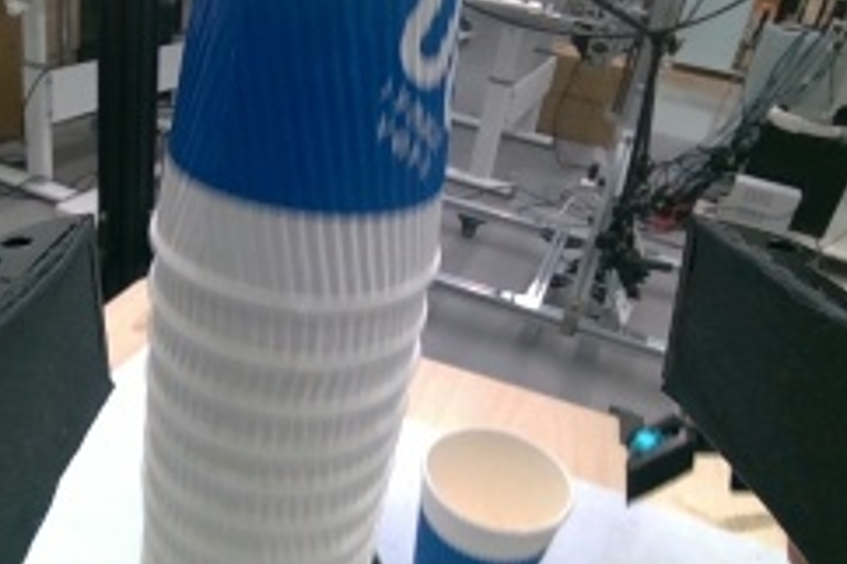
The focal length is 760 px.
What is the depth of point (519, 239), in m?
2.472
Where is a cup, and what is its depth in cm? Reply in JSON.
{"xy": [495, 485], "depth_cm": 39.8}
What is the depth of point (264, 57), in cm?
15.7
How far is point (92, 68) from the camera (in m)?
2.185
